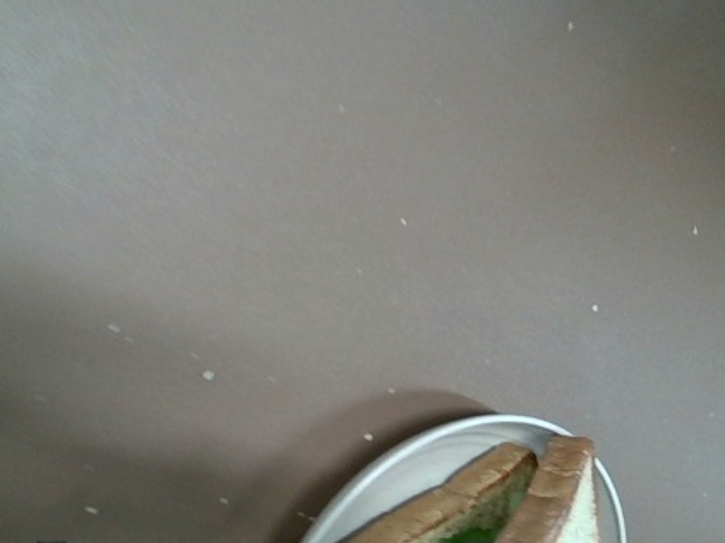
[request] Please report how much more distance separates the camera from the surface at (590,131) than from the surface at (451,509). Answer in cm. No need to be exact.
[reply] Something like 5 centimetres.
[request] what's the real distance the surface at (451,509) to the surface at (263,165)
Answer in cm. No need to be exact.
[reply] roughly 16 centimetres
[request] Say the depth of the surface at (5,201). Answer in cm. No need to be exact.
[reply] About 21 centimetres from the camera.
[request] please estimate depth for the surface at (244,223)
Answer in cm. No need to be exact.
[reply] It's 25 centimetres away.
[request] The surface at (5,201) to the surface at (590,131), how far? Answer in cm. No need to be exact.
[reply] Around 26 centimetres, point to point.
[request] Give me the range from the camera to the surface at (227,429). Answer in cm. No need to be exact.
[reply] About 25 centimetres from the camera.
[request] What's the distance from my viewpoint to the surface at (417,202)? Answer in cm. No need to be exact.
[reply] Depth: 29 centimetres.
[request] Report the depth value at the surface at (263,165). Answer in cm. No need to be exact.
[reply] The surface at (263,165) sits about 25 centimetres away.
